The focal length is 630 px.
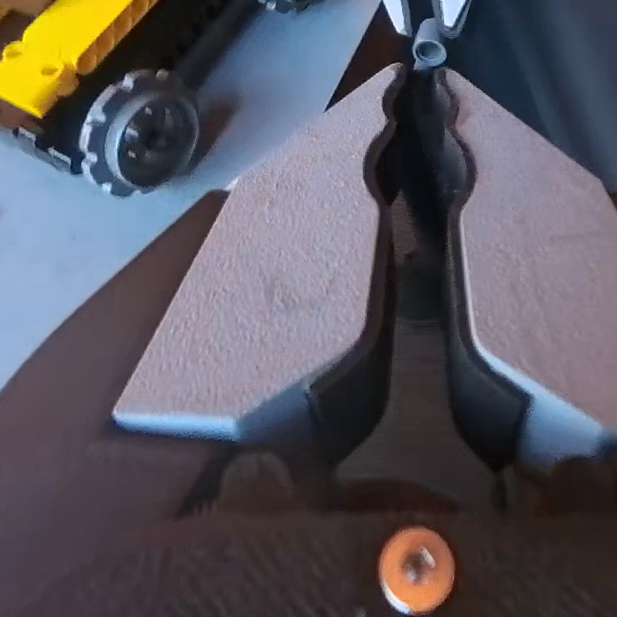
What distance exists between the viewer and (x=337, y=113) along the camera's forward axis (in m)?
0.11

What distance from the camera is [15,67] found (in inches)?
7.46

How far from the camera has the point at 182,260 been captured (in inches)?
3.50

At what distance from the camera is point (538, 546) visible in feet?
0.18

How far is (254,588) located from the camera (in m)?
0.06
